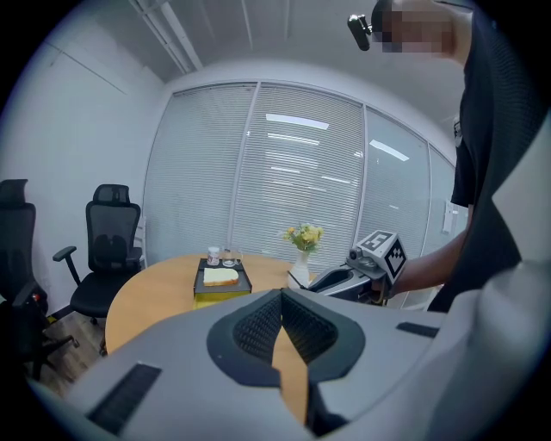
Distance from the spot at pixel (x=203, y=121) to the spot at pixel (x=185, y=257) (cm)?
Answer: 127.0 centimetres
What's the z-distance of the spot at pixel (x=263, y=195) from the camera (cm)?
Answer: 105.0 centimetres
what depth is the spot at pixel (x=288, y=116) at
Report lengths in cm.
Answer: 98.5 centimetres
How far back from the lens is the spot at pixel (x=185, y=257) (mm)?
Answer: 717 millimetres
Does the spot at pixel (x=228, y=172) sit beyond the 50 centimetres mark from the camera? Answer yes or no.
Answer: yes
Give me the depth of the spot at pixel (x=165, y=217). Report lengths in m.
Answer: 1.091 metres
